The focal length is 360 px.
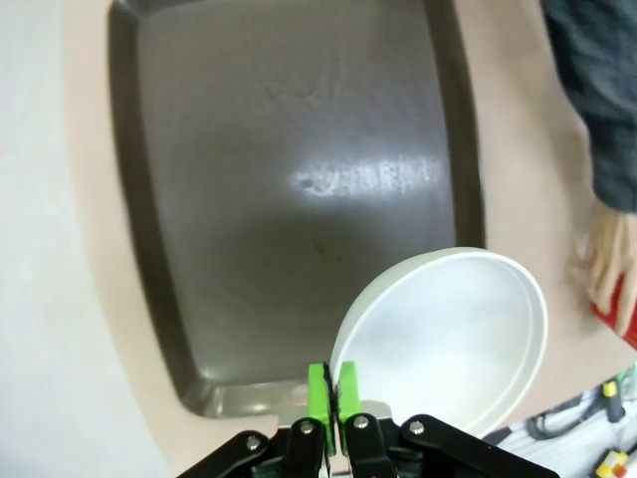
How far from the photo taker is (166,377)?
1.012 feet

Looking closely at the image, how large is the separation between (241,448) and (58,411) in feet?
1.134

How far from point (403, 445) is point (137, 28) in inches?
12.51

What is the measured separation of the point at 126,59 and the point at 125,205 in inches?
4.62

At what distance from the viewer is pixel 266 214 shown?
0.283 metres

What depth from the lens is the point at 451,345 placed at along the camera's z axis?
0.162 m

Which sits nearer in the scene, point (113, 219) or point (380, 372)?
point (380, 372)

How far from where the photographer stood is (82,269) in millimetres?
274

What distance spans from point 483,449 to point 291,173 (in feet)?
0.774

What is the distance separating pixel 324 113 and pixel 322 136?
1.9 cm

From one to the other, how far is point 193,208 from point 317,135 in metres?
0.113

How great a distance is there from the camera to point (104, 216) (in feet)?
0.880

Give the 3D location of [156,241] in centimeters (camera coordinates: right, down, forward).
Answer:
(-12.5, -0.4, 27.5)

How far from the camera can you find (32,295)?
26.4cm

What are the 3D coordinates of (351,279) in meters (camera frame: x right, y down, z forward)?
(0.035, 0.028, 0.304)

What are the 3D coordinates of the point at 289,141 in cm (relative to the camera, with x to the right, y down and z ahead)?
(-1.7, -8.1, 27.1)

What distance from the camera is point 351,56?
25.8cm

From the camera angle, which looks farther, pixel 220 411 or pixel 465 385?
pixel 220 411

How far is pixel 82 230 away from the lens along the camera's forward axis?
267 mm

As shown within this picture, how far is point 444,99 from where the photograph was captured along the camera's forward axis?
26.9cm
